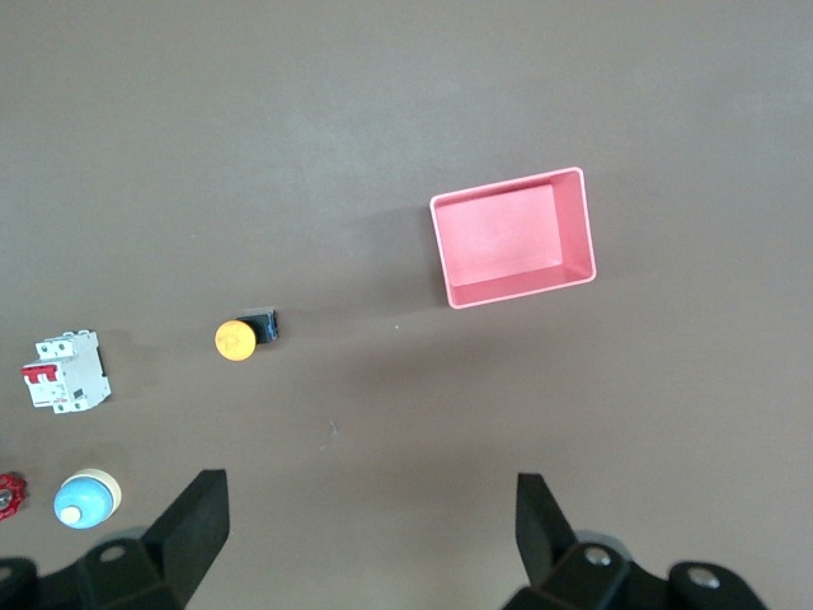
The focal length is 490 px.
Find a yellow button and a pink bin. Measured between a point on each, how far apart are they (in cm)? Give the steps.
Yellow button: pixel (235, 339), depth ~ 46.2 cm
Pink bin: pixel (515, 235), depth ~ 53.3 cm
Difference across the image ~ 29.8 cm
Depth difference = 53.3 - 46.2 = 7.1 cm
Total distance = sqrt(difference across the image**2 + depth difference**2) = sqrt(29.8**2 + 7.1**2) = 30.6 cm
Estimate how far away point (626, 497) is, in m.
0.595
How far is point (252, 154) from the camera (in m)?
0.509
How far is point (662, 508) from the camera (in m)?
0.599
